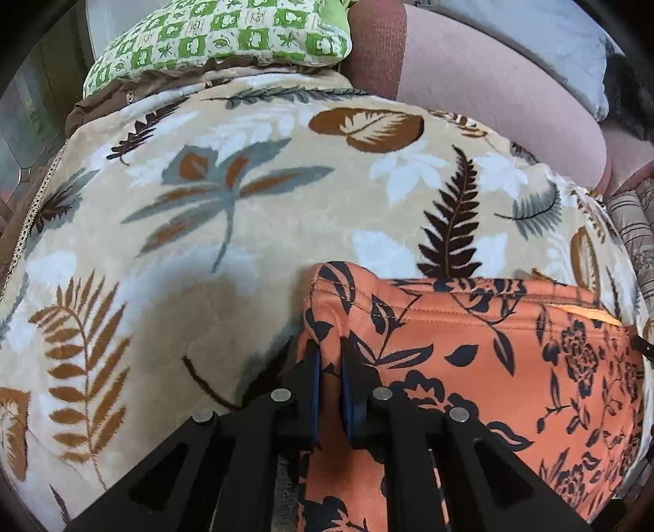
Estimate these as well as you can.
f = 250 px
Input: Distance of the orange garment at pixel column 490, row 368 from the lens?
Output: The orange garment at pixel column 490, row 368 is at a depth of 0.121 m.
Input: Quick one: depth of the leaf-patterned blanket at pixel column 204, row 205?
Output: The camera is separated from the leaf-patterned blanket at pixel column 204, row 205 by 0.175 m.
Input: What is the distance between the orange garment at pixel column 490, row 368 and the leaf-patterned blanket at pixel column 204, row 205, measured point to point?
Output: The actual distance between the orange garment at pixel column 490, row 368 and the leaf-patterned blanket at pixel column 204, row 205 is close to 0.231 m.
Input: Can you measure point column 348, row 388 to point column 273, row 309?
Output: Going straight from point column 348, row 388 to point column 273, row 309 covers 0.075 m.
